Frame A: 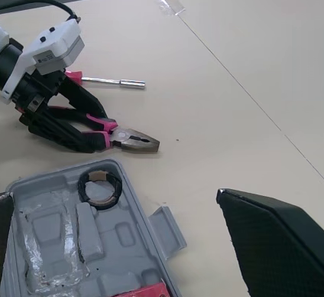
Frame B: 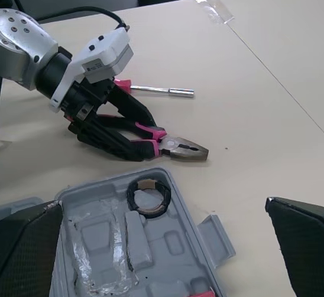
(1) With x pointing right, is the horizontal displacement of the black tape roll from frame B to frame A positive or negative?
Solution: negative
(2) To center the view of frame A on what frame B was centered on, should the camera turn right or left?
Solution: left
